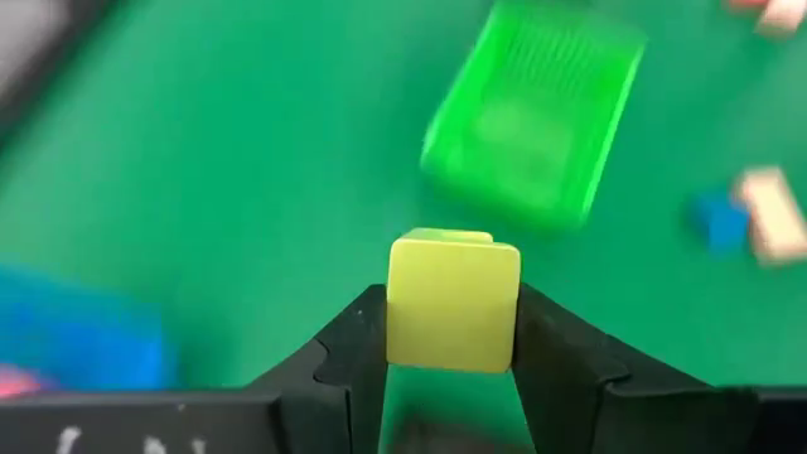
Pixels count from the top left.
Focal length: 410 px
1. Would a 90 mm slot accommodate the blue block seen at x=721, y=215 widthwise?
yes
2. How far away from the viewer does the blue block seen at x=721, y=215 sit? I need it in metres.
0.294
